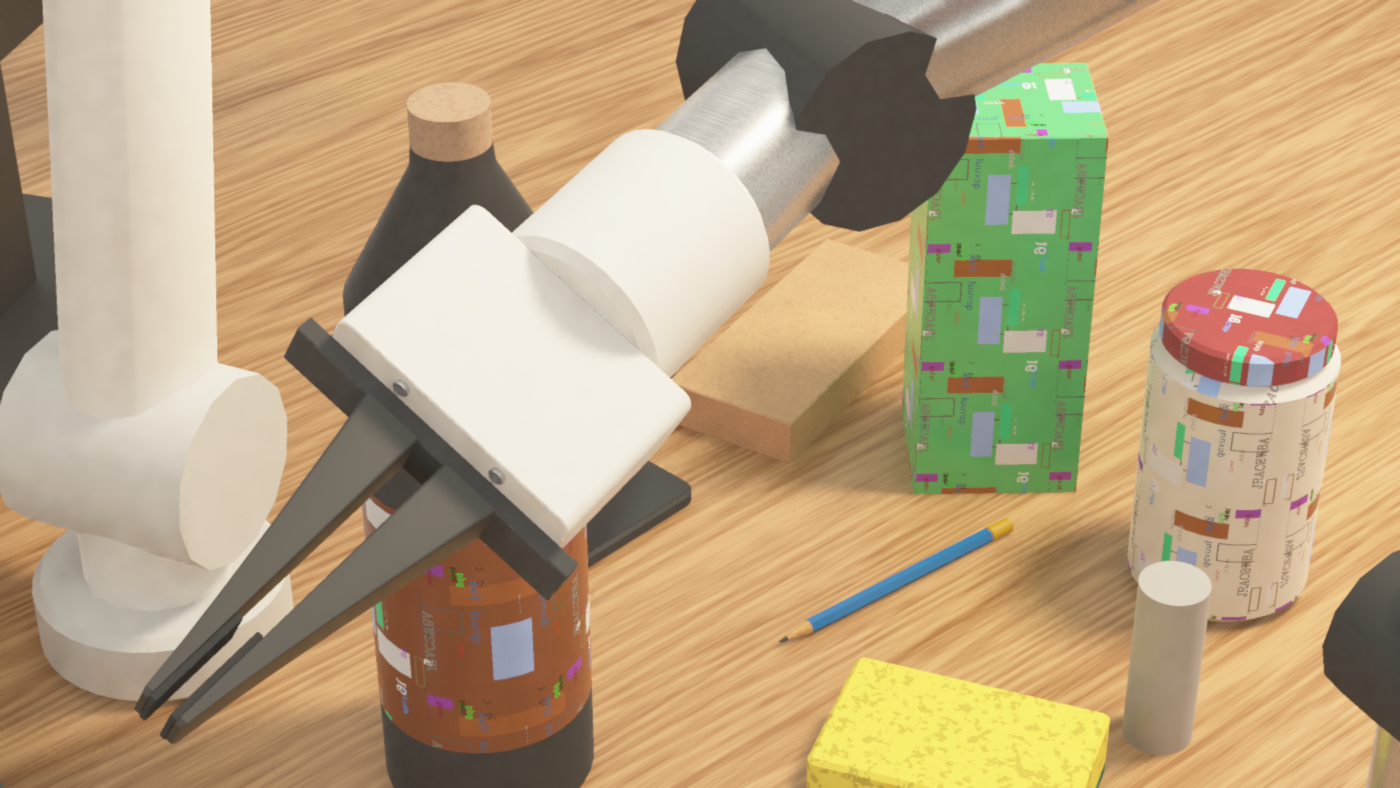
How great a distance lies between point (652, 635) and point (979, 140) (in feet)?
0.864

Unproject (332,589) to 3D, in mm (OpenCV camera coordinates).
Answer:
(-92, 49, 676)

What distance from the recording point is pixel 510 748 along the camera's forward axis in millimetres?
1083

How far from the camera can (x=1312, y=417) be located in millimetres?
1152

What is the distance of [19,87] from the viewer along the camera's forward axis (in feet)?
5.383

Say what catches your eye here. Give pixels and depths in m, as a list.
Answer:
- cylinder (1166,657): 1.109 m
- box (1007,293): 1.229 m

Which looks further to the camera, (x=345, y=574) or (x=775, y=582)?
(x=775, y=582)

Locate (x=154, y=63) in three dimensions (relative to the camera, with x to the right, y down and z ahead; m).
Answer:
(-0.213, -0.129, 1.052)

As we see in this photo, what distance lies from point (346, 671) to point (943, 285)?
319 millimetres

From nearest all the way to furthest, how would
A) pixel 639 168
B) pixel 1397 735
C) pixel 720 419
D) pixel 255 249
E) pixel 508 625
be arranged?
pixel 639 168 < pixel 1397 735 < pixel 508 625 < pixel 720 419 < pixel 255 249

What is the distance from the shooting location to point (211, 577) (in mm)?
1172

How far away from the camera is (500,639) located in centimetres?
105.1

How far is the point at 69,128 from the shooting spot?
3.498ft

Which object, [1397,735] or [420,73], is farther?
[420,73]

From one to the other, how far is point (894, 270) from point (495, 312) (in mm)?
715

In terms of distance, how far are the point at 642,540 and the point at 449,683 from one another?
0.218 meters

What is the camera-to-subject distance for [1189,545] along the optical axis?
1.188 meters

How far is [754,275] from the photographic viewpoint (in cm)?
76.3
